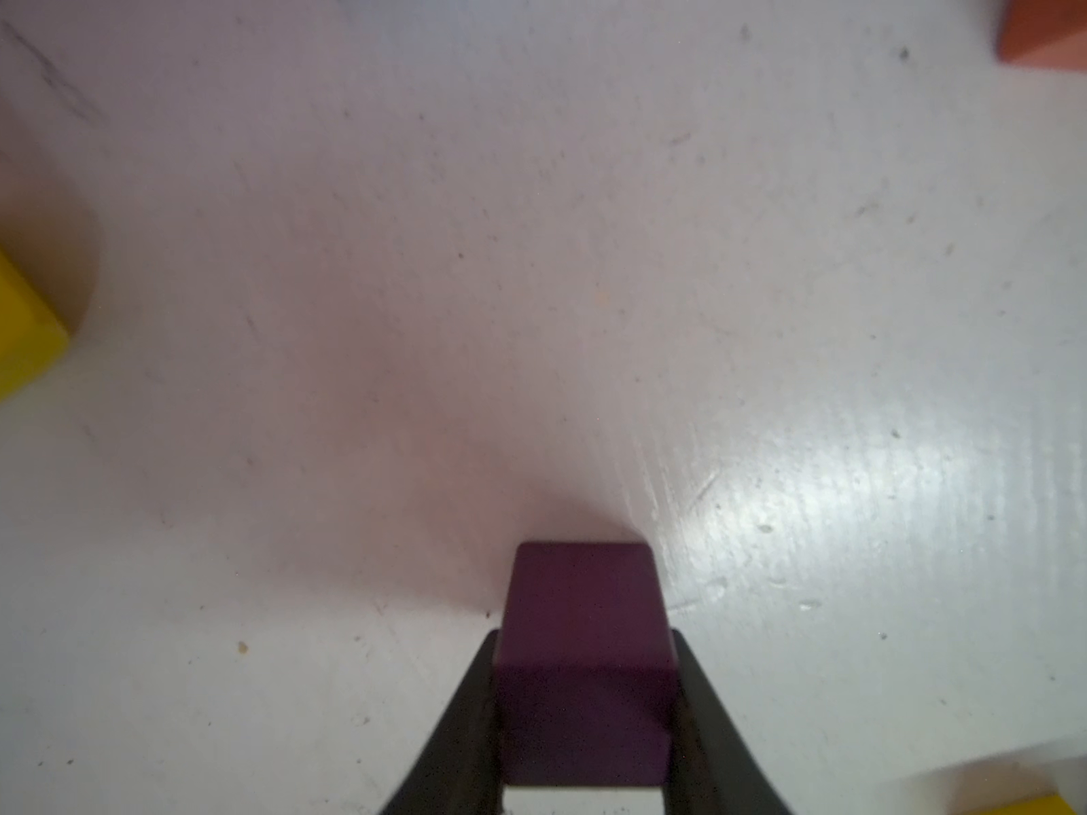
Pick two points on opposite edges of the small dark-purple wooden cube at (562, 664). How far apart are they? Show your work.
Real size ≈ 3.0 cm
Edges: (494, 664), (676, 664)
Size in the image = 676 − 494 = 182 px
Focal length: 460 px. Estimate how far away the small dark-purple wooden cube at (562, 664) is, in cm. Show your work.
Distance = focal length × real size / size in the image = 460 × 3.0 / 182 = 7.6 cm
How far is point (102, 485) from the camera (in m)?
0.10
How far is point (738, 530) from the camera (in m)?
0.10
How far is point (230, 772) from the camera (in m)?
0.12
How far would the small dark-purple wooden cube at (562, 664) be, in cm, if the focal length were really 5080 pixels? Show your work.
Distance = focal length × real size / size in the image = 5080 × 3.0 / 182 = 83.7 cm
